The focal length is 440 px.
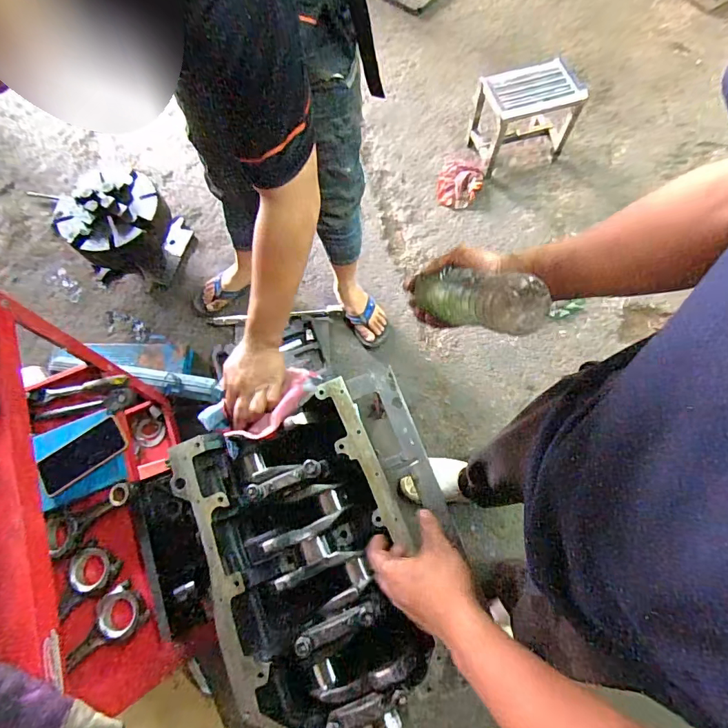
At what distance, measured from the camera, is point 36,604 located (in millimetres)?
568

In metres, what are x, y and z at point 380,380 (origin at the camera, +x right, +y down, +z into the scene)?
(0.037, 0.037, 1.019)

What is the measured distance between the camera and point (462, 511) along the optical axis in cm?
131.1

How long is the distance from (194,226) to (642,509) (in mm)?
1598

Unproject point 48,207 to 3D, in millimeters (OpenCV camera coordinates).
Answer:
(-1139, -567, 1599)

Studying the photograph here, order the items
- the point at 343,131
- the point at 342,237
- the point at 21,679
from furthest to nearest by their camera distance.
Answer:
1. the point at 342,237
2. the point at 343,131
3. the point at 21,679

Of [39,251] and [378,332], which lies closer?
[378,332]

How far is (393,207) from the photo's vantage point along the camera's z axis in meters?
1.589

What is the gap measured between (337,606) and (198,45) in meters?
0.856

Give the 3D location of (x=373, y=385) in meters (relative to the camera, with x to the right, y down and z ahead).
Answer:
(0.023, 0.050, 1.016)

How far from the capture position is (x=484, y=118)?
5.589ft

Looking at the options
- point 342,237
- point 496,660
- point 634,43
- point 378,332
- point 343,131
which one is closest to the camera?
point 496,660

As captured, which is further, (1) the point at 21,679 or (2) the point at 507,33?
(2) the point at 507,33

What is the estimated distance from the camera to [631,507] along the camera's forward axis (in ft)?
1.049

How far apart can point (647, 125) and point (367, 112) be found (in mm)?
1077

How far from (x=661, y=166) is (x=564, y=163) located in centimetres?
33.9

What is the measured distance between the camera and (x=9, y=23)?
3.262 ft

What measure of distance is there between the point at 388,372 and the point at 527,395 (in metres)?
0.521

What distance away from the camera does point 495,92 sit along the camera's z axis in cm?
141.7

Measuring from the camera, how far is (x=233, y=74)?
0.723 meters

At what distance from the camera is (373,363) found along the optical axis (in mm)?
1363

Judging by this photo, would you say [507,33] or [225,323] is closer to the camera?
[225,323]

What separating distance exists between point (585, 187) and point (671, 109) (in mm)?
548
